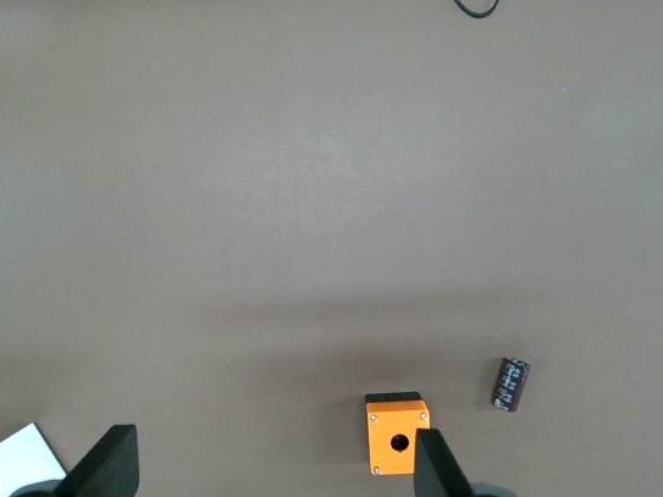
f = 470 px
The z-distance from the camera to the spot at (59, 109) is 23.4 inches.
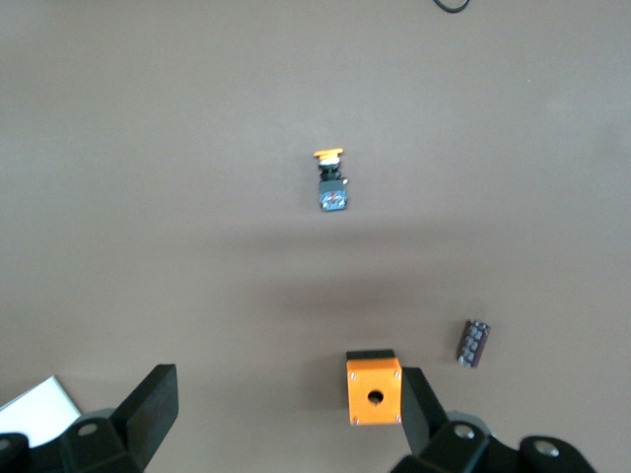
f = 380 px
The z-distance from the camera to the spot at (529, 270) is 21.3 inches.
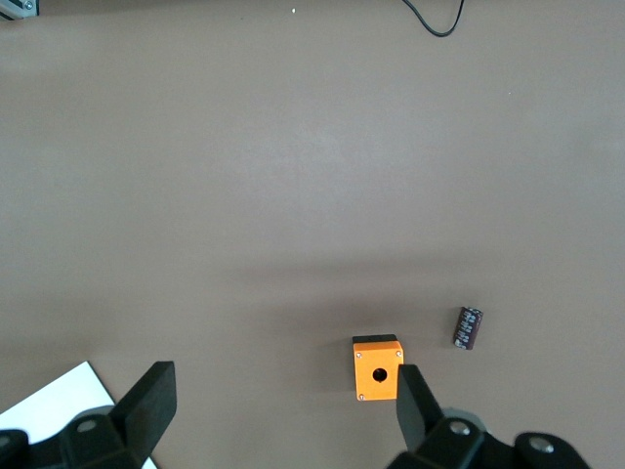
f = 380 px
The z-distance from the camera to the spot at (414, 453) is 3.6 inches.
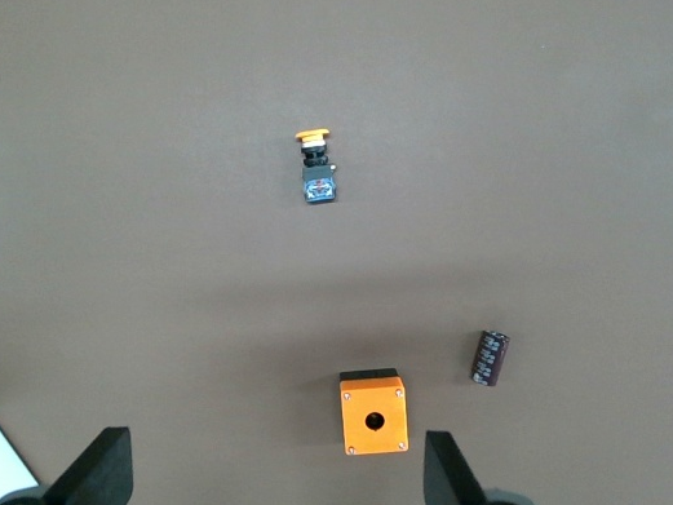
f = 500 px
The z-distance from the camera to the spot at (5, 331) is 23.9 inches.
